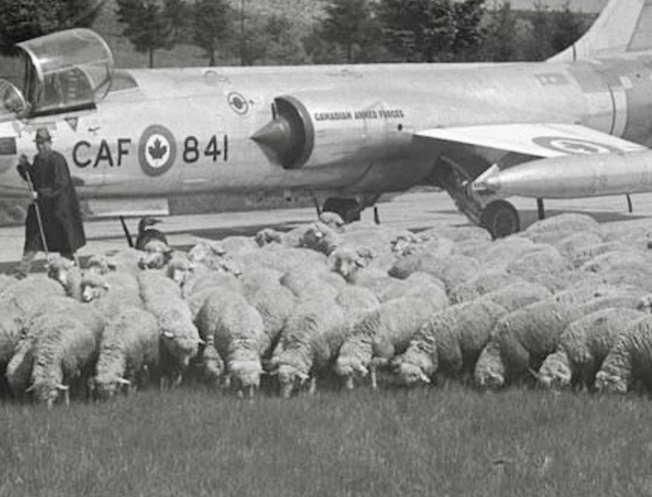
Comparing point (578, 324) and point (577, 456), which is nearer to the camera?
point (577, 456)

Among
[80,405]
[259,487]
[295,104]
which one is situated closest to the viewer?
[259,487]

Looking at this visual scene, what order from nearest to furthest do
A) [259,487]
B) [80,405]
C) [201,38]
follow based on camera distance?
[259,487] < [80,405] < [201,38]

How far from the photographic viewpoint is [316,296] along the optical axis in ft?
47.4

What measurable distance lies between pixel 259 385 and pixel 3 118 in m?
8.79

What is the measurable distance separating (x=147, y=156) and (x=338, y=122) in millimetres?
2957

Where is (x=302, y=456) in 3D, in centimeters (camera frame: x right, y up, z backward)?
(-14, -121, -1121)

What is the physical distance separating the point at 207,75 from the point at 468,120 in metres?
3.92

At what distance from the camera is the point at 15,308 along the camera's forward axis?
13.9 m

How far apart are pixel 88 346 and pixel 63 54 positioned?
916cm

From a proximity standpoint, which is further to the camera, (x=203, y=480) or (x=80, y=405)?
(x=80, y=405)

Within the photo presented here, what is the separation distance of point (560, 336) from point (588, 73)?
50.3 feet

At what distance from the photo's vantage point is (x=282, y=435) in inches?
463

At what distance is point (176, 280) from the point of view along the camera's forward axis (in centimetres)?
1589

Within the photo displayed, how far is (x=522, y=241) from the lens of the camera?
18257mm

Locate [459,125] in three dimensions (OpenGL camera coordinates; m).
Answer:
(1.79, 1.65, -25.80)

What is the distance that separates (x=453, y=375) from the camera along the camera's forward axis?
45.5ft

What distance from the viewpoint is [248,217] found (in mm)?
30072

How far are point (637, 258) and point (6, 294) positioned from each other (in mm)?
5520

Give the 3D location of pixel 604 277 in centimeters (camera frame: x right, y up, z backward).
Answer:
(229, -24, -1587)

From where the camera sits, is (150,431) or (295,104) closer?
(150,431)

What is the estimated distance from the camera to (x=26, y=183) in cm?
2138

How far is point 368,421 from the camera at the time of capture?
12.2m
